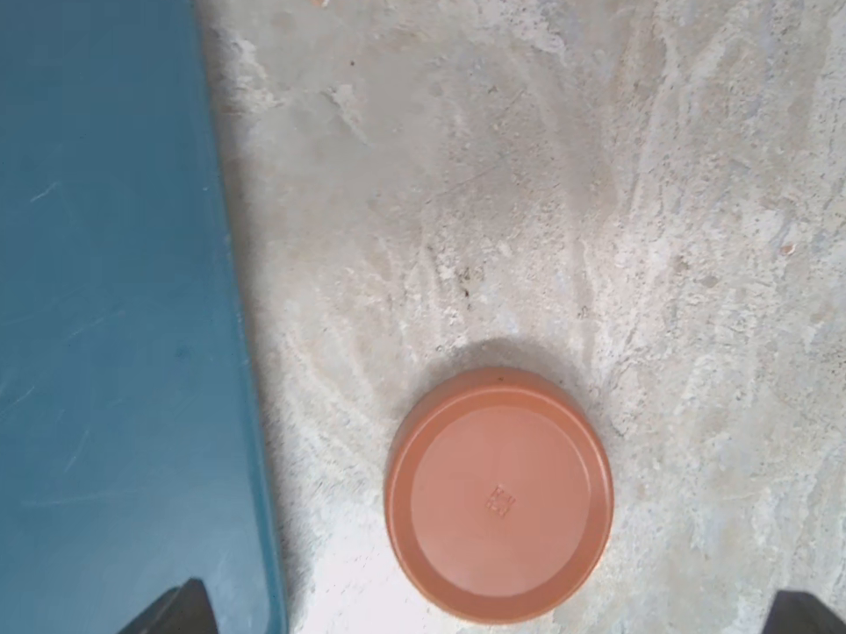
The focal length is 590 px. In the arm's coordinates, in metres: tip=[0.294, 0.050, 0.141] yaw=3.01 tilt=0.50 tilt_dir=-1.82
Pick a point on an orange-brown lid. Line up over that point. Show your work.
Orange-brown lid: at (498, 497)
Going straight down, the gripper lands at: (469, 446)
Offset right in the picture ≈ 0.010 m
Offset up in the picture ≈ -0.017 m
Picture right, in the arm's axes = (cos(yaw), sin(yaw)) = (cos(3.01), sin(3.01)) = (-0.991, 0.131)
Picture up, in the arm's axes = (-sin(yaw), cos(yaw)) = (-0.131, -0.991)
Move = offset right · picture right + offset up · picture up = 0.010 · (-0.991, 0.131) + (-0.017) · (-0.131, -0.991) = (-0.008, 0.018) m
New position = tip + move = (0.294, 0.050) + (-0.008, 0.018) = (0.286, 0.068) m
Length of the move = √((-0.008)² + 0.018²) = 0.01970 m
Lined up before moving (within 0.02 m)? 0.01970 < 0.02, so yes
